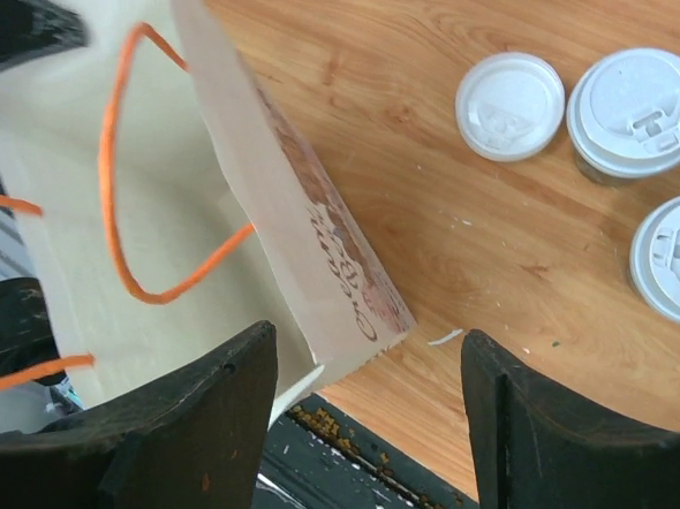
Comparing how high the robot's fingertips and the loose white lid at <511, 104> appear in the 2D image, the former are lower.
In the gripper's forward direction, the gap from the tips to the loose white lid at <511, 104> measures 308 millimeters.
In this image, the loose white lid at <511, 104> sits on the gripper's right.
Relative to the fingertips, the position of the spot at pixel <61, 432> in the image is lower.
